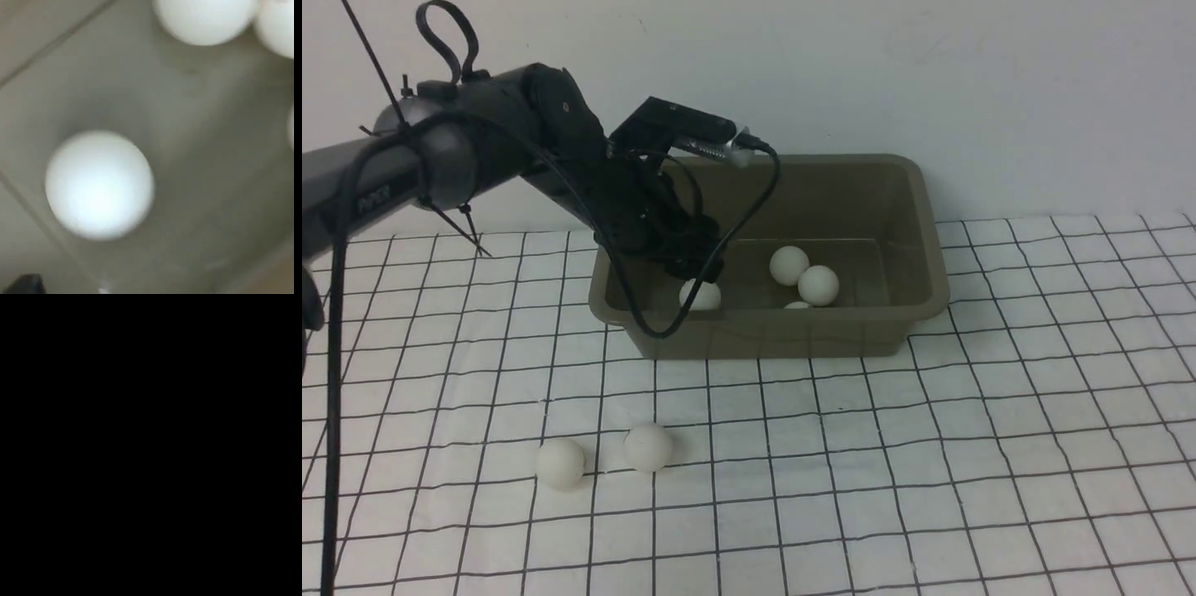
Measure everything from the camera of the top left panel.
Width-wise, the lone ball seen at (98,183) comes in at 4 cm.
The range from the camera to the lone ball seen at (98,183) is 20 cm.
